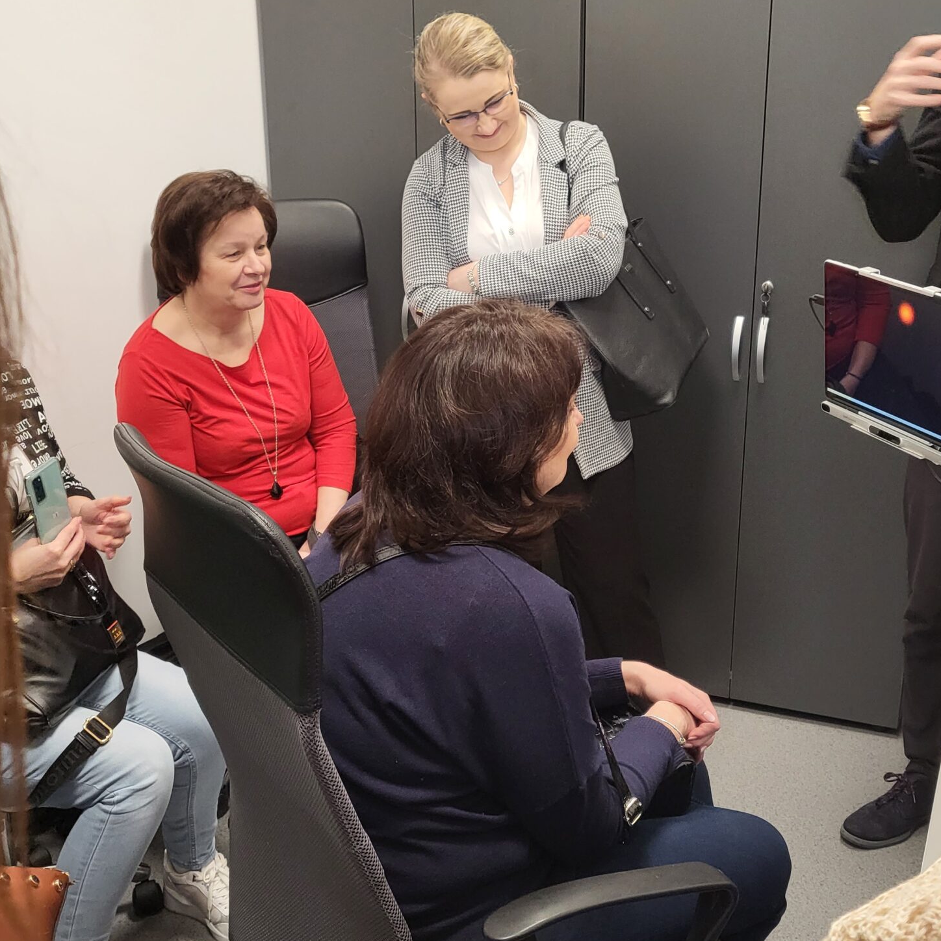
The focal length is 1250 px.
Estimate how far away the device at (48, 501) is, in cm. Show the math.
Edge pixels: (40, 463), (56, 537)
Actual size across the view ≈ 11.0 cm
Size in the image = sqrt((56 - 40)^2 + (537 - 463)^2) = 76 px
Depth = focal length * actual size / size in the image = 1250 * 11.0 / 76 = 180.9 cm
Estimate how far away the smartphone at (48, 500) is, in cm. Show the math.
Edge pixels: (39, 464), (55, 538)
Actual size across the view ≈ 11.0 cm
Size in the image = sqrt((55 - 39)^2 + (538 - 464)^2) = 76 px
Depth = focal length * actual size / size in the image = 1250 * 11.0 / 76 = 180.9 cm
